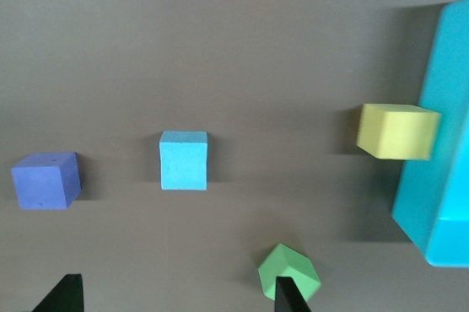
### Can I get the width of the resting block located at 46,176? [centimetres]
8.3

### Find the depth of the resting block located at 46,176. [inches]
16.2

